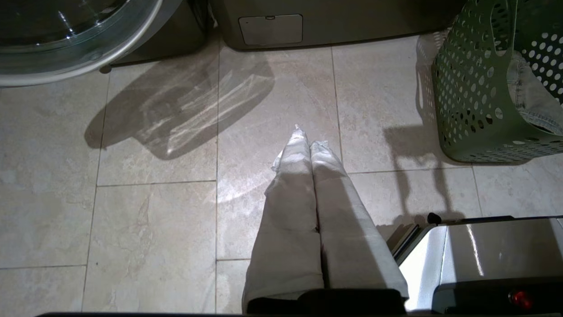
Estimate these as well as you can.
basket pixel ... [467, 86]
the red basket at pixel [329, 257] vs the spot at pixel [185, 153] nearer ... not in frame
